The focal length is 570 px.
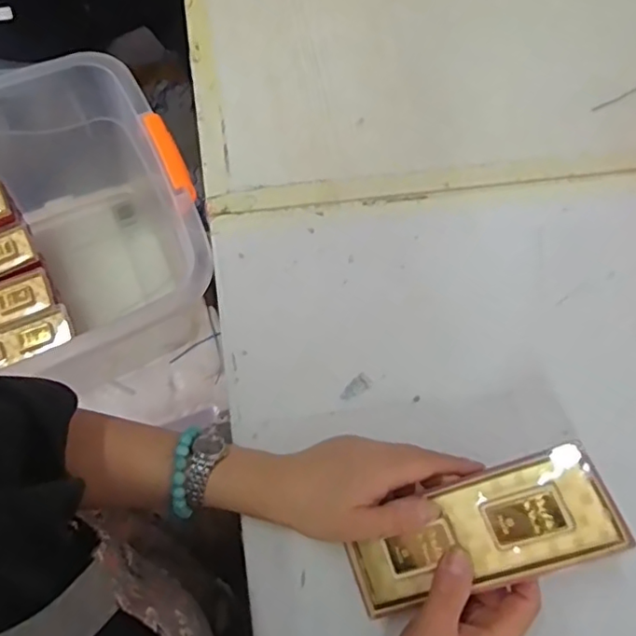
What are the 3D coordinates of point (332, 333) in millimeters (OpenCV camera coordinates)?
(10, 12, 499)

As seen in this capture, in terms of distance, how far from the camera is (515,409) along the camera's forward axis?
49.4 centimetres

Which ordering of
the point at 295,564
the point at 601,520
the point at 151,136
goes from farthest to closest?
1. the point at 151,136
2. the point at 295,564
3. the point at 601,520

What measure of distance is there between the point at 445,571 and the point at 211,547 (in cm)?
29.2

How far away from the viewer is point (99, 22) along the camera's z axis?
2.924 feet

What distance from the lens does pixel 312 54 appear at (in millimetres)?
586

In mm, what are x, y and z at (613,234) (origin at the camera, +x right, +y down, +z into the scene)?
(265, -79, 555)

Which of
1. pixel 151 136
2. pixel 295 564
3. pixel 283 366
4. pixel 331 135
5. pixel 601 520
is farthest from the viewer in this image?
pixel 151 136

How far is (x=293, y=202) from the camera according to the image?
0.531 meters

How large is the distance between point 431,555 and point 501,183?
0.344 meters

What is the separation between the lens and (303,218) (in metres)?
0.527

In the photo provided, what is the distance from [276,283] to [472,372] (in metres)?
0.181

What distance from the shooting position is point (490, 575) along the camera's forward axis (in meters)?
0.394

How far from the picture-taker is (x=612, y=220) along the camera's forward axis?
1.837ft

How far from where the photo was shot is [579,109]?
602mm

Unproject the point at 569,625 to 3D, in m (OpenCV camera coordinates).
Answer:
(0.177, 0.220, 0.462)

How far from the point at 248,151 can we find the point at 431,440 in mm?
310

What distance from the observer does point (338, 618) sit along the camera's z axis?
43.4cm

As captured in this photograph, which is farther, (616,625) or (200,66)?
(200,66)

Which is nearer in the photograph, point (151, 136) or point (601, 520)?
point (601, 520)

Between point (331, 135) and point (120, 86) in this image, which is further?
point (120, 86)

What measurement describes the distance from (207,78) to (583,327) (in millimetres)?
430

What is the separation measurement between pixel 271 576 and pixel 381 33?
21.23 inches
